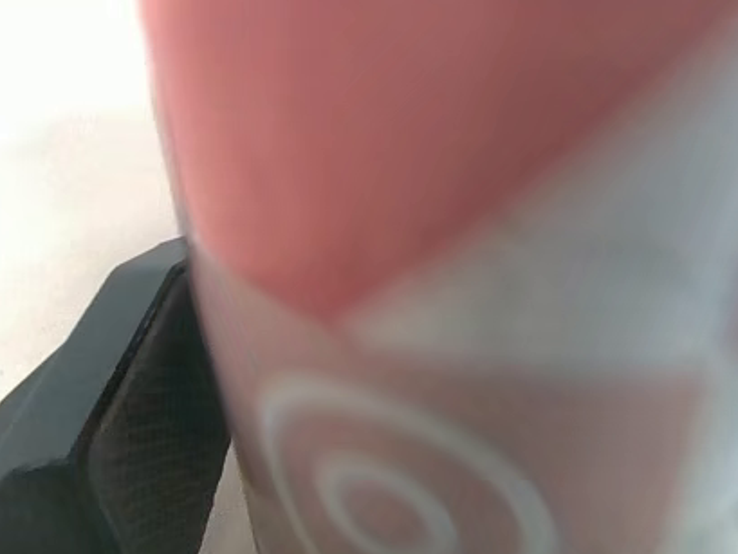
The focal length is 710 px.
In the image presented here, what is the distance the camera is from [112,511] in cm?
6.2

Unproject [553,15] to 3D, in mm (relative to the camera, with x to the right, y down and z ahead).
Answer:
(11, -16, 41)

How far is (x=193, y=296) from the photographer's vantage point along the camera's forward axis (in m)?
0.071

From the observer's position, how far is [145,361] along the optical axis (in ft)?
0.216

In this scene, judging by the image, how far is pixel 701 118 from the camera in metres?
0.044

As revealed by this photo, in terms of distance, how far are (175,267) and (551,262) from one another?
0.040 metres

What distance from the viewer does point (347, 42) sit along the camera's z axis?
45mm

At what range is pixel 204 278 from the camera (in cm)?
6.5

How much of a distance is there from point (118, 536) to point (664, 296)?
4.8 cm

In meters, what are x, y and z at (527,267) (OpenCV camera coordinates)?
(0.011, -0.001, 0.049)

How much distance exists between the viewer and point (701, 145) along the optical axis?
4.5 cm

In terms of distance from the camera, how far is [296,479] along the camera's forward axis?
6.4cm

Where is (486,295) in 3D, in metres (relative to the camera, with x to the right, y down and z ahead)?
(0.008, 0.001, 0.051)

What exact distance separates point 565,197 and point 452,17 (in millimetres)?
14

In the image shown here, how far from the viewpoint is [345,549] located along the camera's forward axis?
0.065 meters
